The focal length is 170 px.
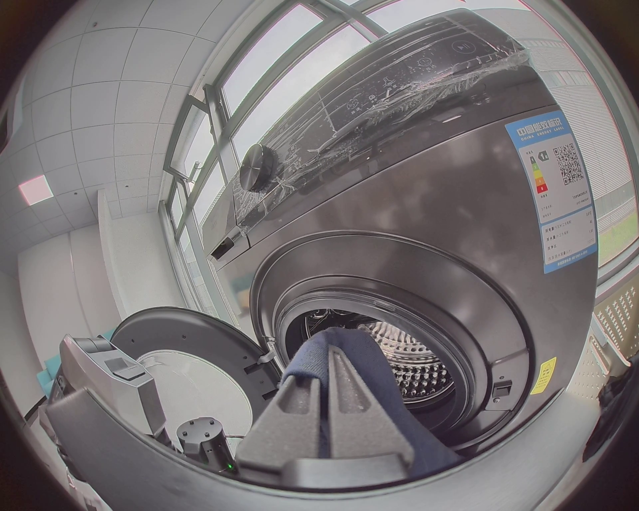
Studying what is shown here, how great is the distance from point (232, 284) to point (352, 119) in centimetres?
34.7

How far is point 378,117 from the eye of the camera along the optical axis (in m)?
0.103

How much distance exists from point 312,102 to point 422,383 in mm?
635

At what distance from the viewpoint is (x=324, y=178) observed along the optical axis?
0.148m

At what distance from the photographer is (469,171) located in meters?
0.087

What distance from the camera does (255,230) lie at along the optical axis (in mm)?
228

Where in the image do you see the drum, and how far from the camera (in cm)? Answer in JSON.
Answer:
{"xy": [405, 360], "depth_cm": 44.7}

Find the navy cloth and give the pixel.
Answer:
(358, 360)

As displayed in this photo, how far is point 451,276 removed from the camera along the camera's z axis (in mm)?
116

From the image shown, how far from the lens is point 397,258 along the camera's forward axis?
140 millimetres

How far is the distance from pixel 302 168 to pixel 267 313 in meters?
0.251

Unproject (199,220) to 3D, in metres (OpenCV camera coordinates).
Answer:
(-1.768, -0.504, 2.203)

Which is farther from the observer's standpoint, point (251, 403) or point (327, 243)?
point (251, 403)

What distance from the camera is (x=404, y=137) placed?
10.3 centimetres

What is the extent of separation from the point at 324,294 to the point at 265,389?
278 mm

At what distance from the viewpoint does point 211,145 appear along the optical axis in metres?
1.584

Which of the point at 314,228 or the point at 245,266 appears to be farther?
the point at 245,266

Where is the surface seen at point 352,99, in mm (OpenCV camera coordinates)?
(27, -128, 111)

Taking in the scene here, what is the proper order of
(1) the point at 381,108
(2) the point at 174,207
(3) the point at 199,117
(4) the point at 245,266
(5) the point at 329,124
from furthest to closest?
(2) the point at 174,207 → (3) the point at 199,117 → (4) the point at 245,266 → (5) the point at 329,124 → (1) the point at 381,108
